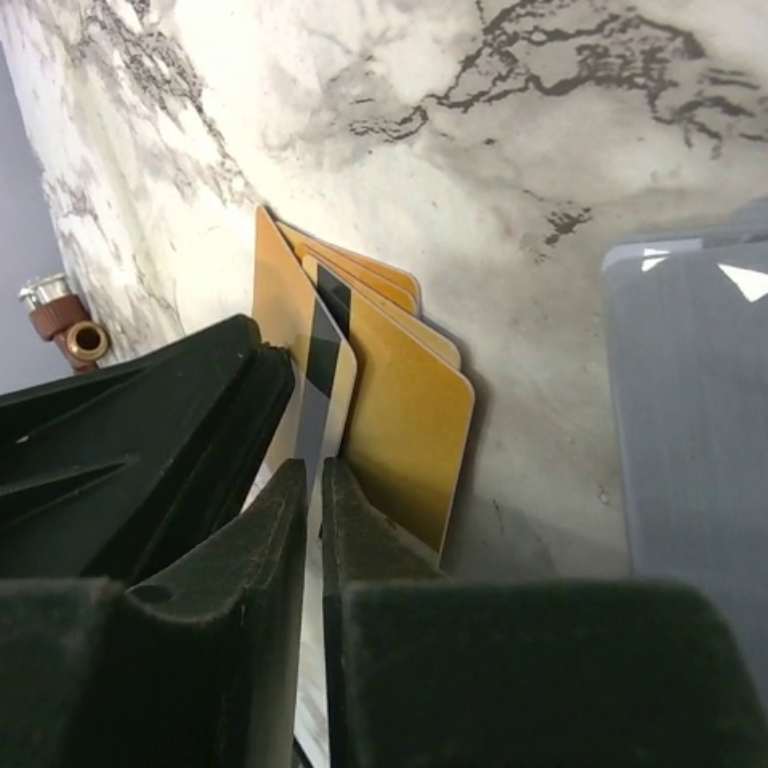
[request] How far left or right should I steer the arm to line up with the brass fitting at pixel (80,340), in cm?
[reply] Estimate: 16 cm to the left.
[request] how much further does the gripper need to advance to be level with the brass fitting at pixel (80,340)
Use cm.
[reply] Roughly 21 cm ahead of the tips.
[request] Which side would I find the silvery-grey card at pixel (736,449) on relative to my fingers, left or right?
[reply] I'm going with right.
